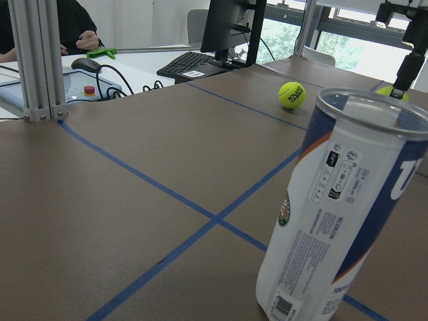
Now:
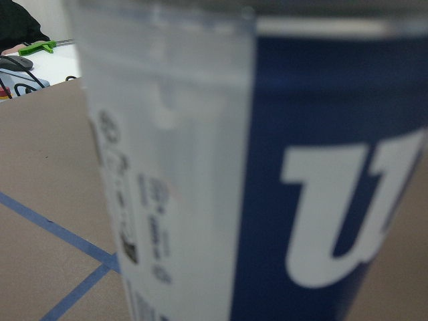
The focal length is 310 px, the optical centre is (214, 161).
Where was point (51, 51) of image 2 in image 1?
[114, 58]
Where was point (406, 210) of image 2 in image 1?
[408, 220]
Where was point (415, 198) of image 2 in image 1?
[416, 213]
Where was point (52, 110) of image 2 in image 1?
[146, 113]
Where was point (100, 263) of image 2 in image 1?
[209, 219]
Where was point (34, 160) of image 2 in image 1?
[146, 148]
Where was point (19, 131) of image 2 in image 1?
[127, 125]
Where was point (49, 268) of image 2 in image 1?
[179, 217]
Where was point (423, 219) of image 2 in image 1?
[420, 227]
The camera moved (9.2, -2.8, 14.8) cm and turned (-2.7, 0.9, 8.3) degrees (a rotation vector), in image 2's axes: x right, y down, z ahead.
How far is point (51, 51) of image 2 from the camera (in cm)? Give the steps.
In image 1: (114, 58)
Lens distortion: small
Without the rotation = (114, 58) rotated by (2.7, -0.9, -8.3) degrees = (92, 57)
Disparity in x = 92 − 51 = 41 px
Pixels from centre = 92 − 214 = -122 px
Depth = (focal length × move right − pixels from centre × move ahead) ÷ disparity = (310 × 9.2 − (-122) × 14.8) ÷ 41 = (2852 − (-1805.6)) ÷ 41 = 4657.6 ÷ 41 = 113.6 cm
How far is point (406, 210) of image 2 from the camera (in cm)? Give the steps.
In image 1: (408, 220)
Lens distortion: small
Without the rotation = (408, 220) rotated by (2.7, -0.9, -8.3) degrees = (406, 177)
Disparity in y = 177 − 210 = -33 px
Pixels from centre = 177 − 161 = 16 px
Depth = (focal length × move down − pixels from centre × move ahead) ÷ disparity = (310 × (-2.8) − 16 × 14.8) ÷ (-33) = (-868 − 236.8) ÷ (-33) = -1104.8 ÷ (-33) = 33.5 cm
